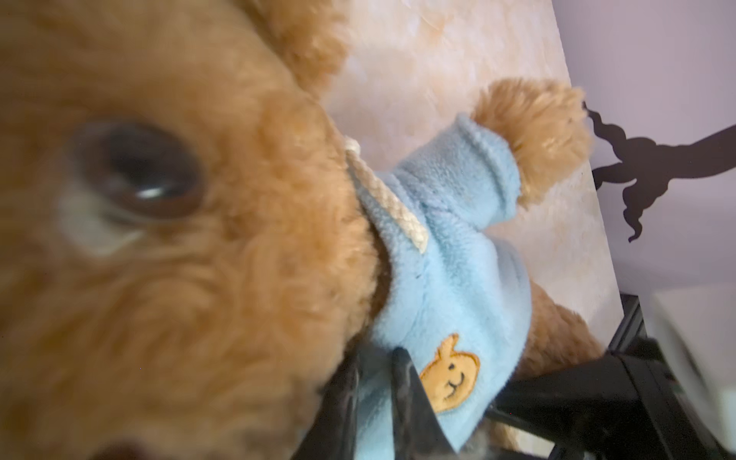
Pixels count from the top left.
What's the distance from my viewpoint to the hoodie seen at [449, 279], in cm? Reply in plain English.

It's about 9.9 cm away.

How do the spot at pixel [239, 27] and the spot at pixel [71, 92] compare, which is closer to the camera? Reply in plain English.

The nearer one is the spot at pixel [71, 92].

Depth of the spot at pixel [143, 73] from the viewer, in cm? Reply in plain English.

About 5.7 cm from the camera.

